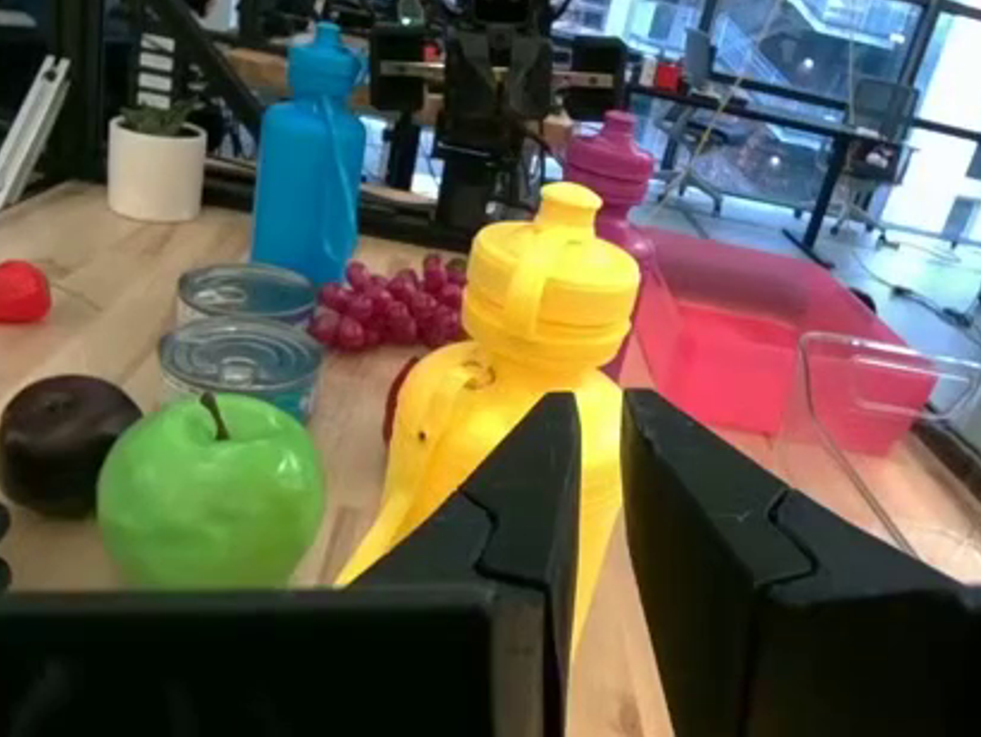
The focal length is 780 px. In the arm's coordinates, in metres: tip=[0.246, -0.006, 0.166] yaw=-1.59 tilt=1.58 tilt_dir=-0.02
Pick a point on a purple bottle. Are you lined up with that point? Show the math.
Purple bottle: at (608, 163)
Going straight down, the gripper lands: below the image
Error right in the image ≈ 0.027 m
Error up in the image ≈ 0.301 m
Image right, in the arm's axes = (cos(yaw), sin(yaw)) = (cos(-1.59), sin(-1.59)) = (-0.019, -1.000)
Image up, in the arm's axes = (-sin(yaw), cos(yaw)) = (1.000, -0.019)
Move = error right · image right + error up · image up = 0.027 · (-0.019, -1.000) + 0.301 · (1.000, -0.019) = (0.300, -0.033) m
Target = tip + move = (0.246, -0.006) + (0.300, -0.033) = (0.546, -0.039) m
Length of the move = √(0.300² + (-0.033)²) = 0.302 m
Lined up (within 0.02 m)? 0.302 ≥ 0.02, so no
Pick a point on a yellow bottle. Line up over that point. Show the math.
Yellow bottle: at (551, 290)
Going straight down, the gripper lands: below the image
Error right in the image ≈ -0.006 m
Error up in the image ≈ 0.087 m
Image right, in the arm's axes = (cos(yaw), sin(yaw)) = (cos(-1.59), sin(-1.59)) = (-0.019, -1.000)
Image up, in the arm's axes = (-sin(yaw), cos(yaw)) = (1.000, -0.019)
Move = error right · image right + error up · image up = -0.006 · (-0.019, -1.000) + 0.087 · (1.000, -0.019) = (0.087, 0.004) m
Target = tip + move = (0.246, -0.006) + (0.087, 0.004) = (0.333, -0.002) m
Length of the move = √(0.087² + 0.004²) = 0.087 m
Already lined up (within 0.02 m)? 0.087 ≥ 0.02, so no
